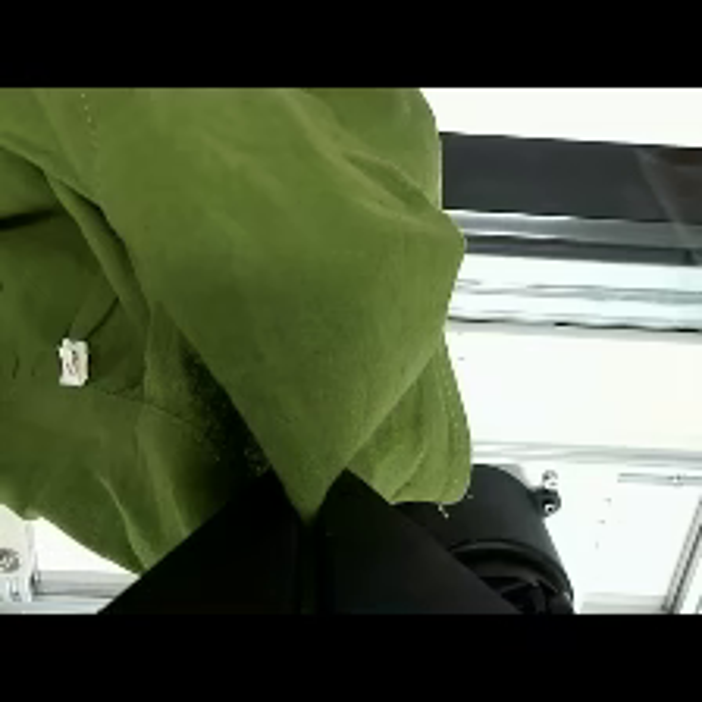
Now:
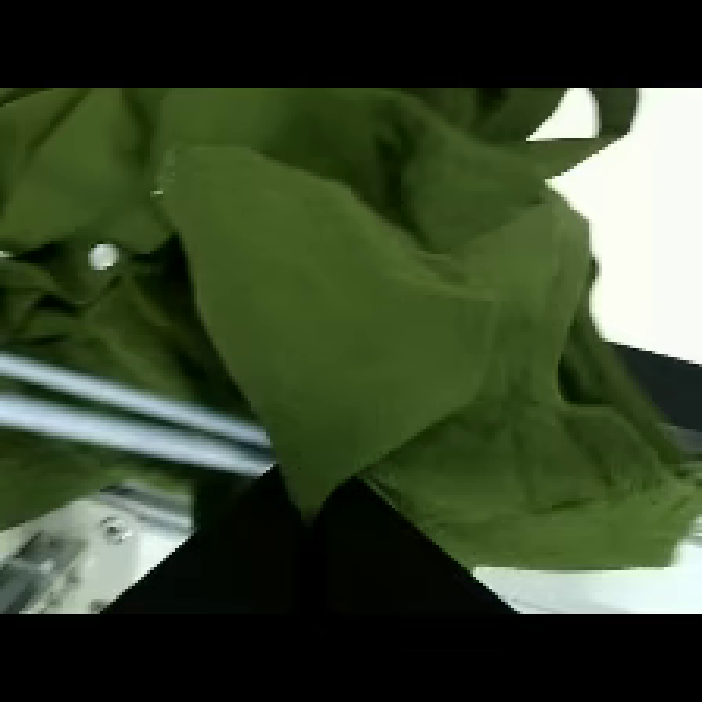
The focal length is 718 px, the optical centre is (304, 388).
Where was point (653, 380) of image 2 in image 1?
[530, 170]
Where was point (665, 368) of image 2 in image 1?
[540, 153]
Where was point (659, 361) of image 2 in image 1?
[532, 147]
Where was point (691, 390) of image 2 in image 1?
[571, 171]
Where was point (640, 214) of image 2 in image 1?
out of view
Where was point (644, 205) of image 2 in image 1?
out of view
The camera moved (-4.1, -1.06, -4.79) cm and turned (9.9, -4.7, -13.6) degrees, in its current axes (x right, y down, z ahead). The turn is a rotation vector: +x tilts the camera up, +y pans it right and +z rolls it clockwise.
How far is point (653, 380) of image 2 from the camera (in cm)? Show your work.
In image 1: (530, 170)
Lens distortion: small
Without the rotation = (530, 170) rotated by (-9.9, 4.7, 13.6) degrees = (619, 360)
Disparity in x = 619 - 653 = -34 px
Pixels from centre = 619 - 304 = 315 px
Depth = (focal length × move right - pixels from centre × move ahead) / disparity = (718 × (-4.1) - 315 × (-4.79)) / (-34) = (-2943.8 - (-1508.85)) / (-34) = -1434.95 / (-34) = 42.2 cm
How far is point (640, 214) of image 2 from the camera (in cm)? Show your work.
In image 1: out of view, so can't triangulate
Depth ≈ 40.6 cm
